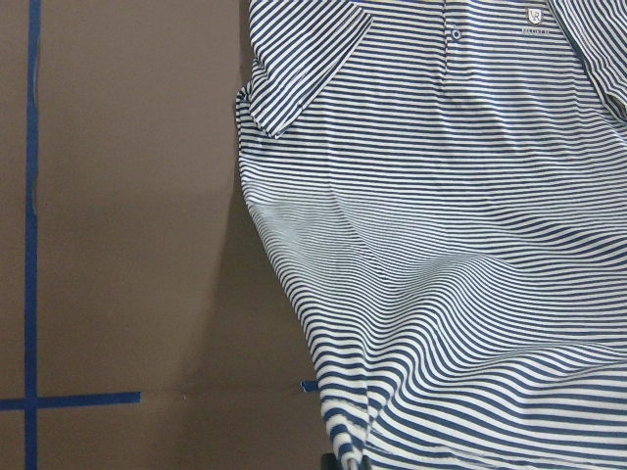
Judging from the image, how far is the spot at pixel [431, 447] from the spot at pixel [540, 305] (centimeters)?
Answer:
23.2 centimeters
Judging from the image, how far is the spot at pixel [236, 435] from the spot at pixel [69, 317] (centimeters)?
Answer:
18.6 centimeters
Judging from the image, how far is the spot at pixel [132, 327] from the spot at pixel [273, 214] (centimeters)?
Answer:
16.5 centimeters
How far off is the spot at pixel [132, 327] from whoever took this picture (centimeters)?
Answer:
41.4 centimeters
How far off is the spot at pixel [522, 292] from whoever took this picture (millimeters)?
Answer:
411 millimeters
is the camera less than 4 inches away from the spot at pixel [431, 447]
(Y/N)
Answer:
N
